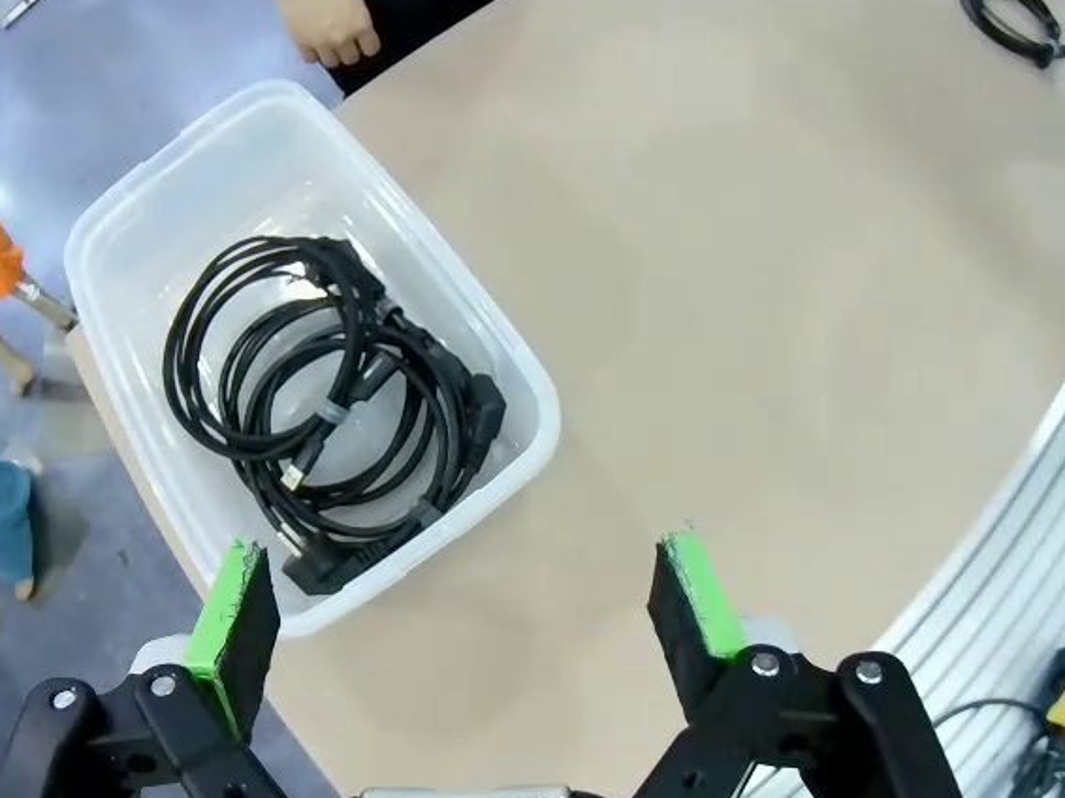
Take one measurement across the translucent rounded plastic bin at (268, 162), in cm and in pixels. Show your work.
Actual size: about 21.4 cm
Edges: (143, 467), (445, 241)
Size in the image = sqrt((445 - 143)^2 + (467 - 241)^2) = 377 px
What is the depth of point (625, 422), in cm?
44.4
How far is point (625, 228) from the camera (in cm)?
48.7
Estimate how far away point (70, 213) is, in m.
1.752
